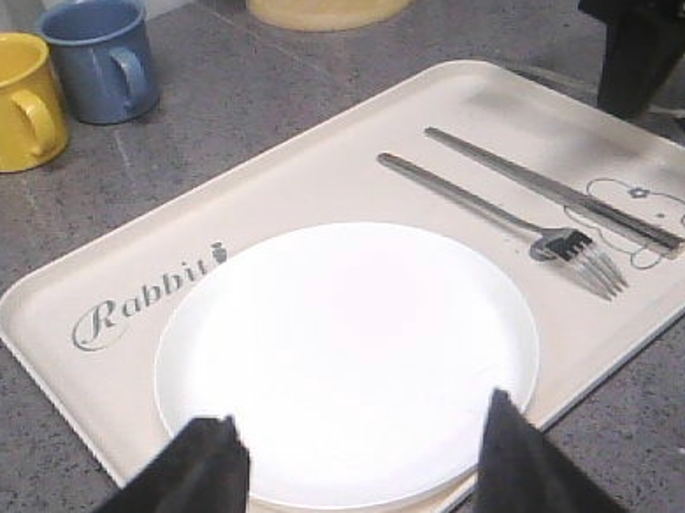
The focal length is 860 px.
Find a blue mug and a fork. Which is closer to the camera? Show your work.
Blue mug: at (97, 36), depth: about 62.3 cm
Fork: at (561, 243), depth: about 48.2 cm
Comparison: 48.2 < 62.3
Closer to the camera: fork
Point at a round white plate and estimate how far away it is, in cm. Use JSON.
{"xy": [353, 343], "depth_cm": 43.2}
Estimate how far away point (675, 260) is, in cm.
46.6
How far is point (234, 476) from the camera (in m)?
0.12
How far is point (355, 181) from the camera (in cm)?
54.2
